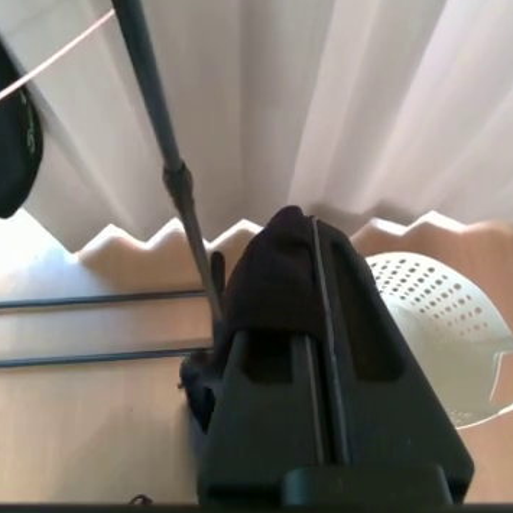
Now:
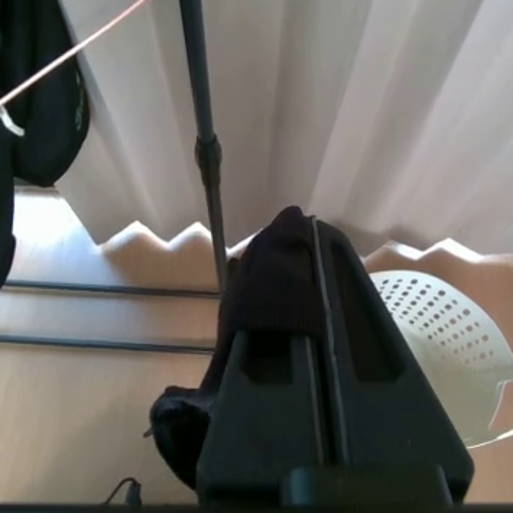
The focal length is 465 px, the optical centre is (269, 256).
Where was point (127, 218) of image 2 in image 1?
[100, 224]
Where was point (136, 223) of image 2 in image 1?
[110, 226]
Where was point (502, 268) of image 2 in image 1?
[486, 233]
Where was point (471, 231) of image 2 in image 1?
[455, 202]
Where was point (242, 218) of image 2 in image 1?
[218, 210]
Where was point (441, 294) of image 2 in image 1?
[430, 270]
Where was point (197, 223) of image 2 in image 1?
[174, 220]
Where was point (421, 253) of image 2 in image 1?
[405, 228]
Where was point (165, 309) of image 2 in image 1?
[152, 313]
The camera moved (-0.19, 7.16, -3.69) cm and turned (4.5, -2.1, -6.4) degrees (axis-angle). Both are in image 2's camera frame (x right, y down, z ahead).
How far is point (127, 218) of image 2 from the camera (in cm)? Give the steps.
Match in image 1: (100, 224)
Lens distortion: small
With the camera's turn undone = (100, 224) rotated by (-4.5, 2.1, 6.4) degrees = (122, 243)
Shift in y = 243 − 218 = 25 px
Pixels from centre = 243 − 256 = -13 px
Depth = (focal length × move down − pixels from centre × move ahead) ÷ shift = (465 × 7.16 − (-13) × (-3.69)) ÷ 25 = (3329.4 − 47.97) ÷ 25 = 3281.43 ÷ 25 = 131.3 cm
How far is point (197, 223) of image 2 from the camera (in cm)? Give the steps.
Match in image 1: (174, 220)
Lens distortion: small
With the camera's turn undone = (174, 220) rotated by (-4.5, 2.1, 6.4) degrees = (194, 247)
Shift in y = 247 − 223 = 24 px
Pixels from centre = 247 − 256 = -9 px
Depth = (focal length × move down − pixels from centre × move ahead) ÷ shift = (465 × 7.16 − (-9) × (-3.69)) ÷ 24 = (3329.4 − 33.21) ÷ 24 = 3296.19 ÷ 24 = 137.3 cm
